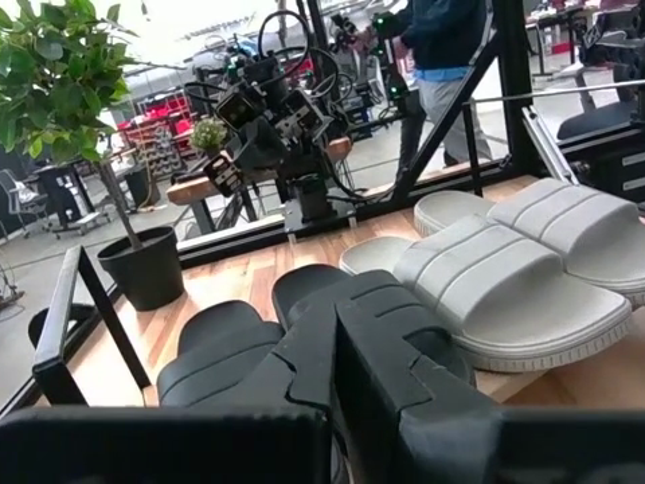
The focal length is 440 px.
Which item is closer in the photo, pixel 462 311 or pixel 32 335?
pixel 462 311

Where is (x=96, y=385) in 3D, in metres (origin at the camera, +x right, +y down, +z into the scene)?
(-0.259, 0.163, 0.479)

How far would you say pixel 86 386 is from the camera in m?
0.48

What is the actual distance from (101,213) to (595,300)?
570.6 cm

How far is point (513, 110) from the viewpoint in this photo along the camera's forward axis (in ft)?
2.35

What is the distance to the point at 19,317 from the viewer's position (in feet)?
11.26

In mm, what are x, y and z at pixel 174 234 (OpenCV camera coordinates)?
(-227, -11, 654)

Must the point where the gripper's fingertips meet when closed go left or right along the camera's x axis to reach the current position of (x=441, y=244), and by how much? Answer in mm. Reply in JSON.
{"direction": "right", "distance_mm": 83}

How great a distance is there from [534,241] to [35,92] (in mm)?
561

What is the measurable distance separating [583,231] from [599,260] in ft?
0.07

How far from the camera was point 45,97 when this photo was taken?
1.676 ft

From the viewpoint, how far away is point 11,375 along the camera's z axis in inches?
99.76

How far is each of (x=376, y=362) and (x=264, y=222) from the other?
2.600 feet

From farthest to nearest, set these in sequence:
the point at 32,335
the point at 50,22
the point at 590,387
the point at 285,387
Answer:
the point at 32,335 > the point at 50,22 > the point at 590,387 > the point at 285,387

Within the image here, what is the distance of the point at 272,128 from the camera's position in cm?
60.5

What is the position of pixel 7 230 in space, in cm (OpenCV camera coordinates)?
(-335.0, -12.1, 442.1)

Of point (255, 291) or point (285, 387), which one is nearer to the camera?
point (285, 387)

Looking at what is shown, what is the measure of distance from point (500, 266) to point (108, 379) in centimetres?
43.3

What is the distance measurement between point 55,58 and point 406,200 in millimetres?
548

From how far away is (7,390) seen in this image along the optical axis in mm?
2372

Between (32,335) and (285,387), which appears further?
(32,335)

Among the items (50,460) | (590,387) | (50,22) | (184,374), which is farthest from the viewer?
(50,22)

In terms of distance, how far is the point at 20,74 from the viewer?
1.593 feet

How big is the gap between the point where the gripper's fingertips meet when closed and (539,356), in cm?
19.9

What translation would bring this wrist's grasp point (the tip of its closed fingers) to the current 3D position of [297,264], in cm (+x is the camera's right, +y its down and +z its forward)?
(-4.3, 1.4, 55.0)

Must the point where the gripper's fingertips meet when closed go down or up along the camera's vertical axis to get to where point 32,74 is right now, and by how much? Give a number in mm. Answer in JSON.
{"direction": "up", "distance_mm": 217}

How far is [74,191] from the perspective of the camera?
495.8cm
